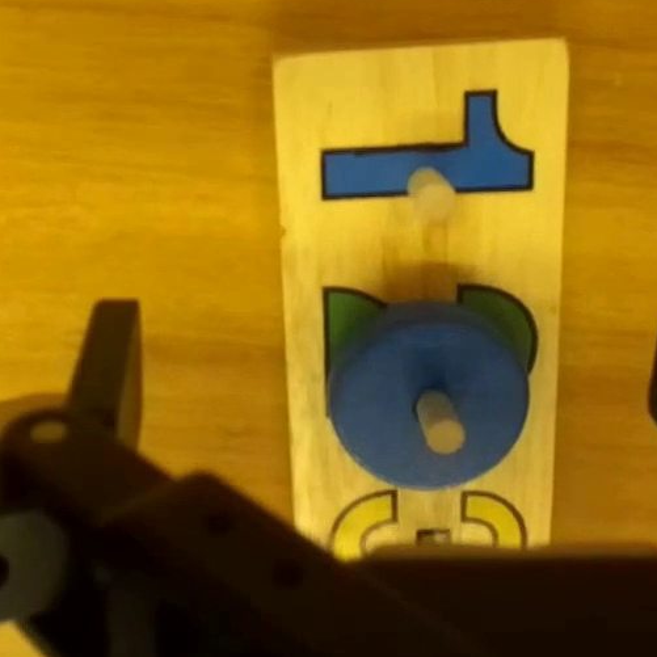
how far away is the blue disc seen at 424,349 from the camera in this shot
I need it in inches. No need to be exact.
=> 7 in
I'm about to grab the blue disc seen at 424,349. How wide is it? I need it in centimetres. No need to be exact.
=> 4 cm
